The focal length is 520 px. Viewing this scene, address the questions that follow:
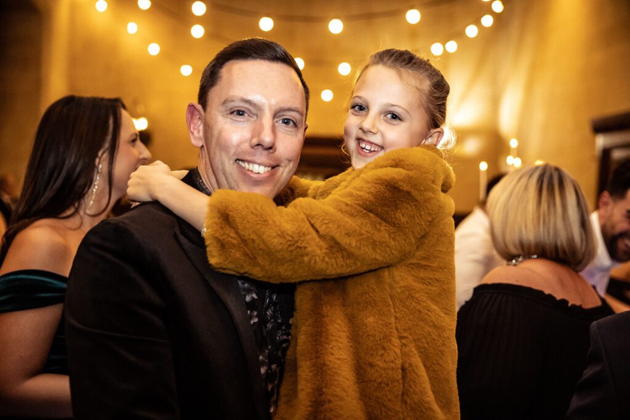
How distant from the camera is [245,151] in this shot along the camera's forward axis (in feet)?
4.33

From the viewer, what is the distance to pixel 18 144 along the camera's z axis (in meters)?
6.02

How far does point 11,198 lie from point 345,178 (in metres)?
4.46

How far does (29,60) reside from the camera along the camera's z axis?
19.7 feet

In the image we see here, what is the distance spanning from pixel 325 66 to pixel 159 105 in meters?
2.77

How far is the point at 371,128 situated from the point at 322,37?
7.41 m

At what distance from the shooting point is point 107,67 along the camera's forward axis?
7.09 meters

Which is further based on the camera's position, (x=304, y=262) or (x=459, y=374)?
(x=459, y=374)

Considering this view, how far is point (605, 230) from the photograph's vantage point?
10.3ft

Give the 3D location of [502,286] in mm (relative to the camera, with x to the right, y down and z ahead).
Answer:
(756, 309, 2090)

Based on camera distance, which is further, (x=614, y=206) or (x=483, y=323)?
(x=614, y=206)

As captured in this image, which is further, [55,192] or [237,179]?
[55,192]

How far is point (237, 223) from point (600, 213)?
278 cm

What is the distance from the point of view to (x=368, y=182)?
140cm

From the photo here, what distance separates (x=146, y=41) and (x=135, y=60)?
412mm

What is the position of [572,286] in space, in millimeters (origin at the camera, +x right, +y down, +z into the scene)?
(1055, 315, 2129)

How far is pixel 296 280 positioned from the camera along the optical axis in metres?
1.25

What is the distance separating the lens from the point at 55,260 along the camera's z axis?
1.81 m

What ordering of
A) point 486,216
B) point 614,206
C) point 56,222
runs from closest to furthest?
point 56,222 → point 614,206 → point 486,216

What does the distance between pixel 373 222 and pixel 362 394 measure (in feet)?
1.44

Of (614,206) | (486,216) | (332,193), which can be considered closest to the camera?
(332,193)

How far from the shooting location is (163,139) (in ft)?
27.3

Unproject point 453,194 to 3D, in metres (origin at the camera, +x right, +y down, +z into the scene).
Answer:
(2.30, -0.26, 8.66)
